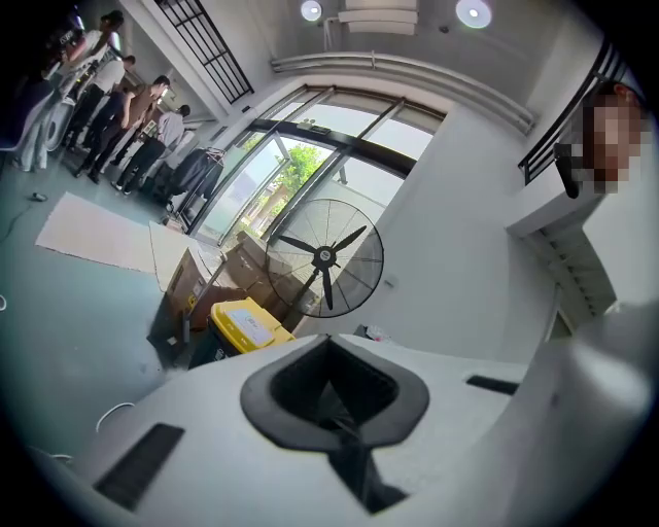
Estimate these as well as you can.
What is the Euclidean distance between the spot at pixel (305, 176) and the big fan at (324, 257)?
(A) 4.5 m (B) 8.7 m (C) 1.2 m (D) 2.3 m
(D) 2.3 m
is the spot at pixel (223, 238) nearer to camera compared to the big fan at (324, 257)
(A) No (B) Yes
(A) No
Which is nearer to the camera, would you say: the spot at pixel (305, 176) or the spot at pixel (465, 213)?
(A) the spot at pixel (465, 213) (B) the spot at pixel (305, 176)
(A) the spot at pixel (465, 213)
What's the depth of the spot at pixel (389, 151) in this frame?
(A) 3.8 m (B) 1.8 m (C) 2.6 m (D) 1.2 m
(B) 1.8 m
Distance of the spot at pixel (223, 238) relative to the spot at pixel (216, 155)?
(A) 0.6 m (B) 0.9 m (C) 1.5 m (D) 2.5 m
(C) 1.5 m
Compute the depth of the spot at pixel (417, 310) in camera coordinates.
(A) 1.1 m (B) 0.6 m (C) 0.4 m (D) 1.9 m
(A) 1.1 m
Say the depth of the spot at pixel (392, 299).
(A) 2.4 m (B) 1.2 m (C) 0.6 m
(B) 1.2 m
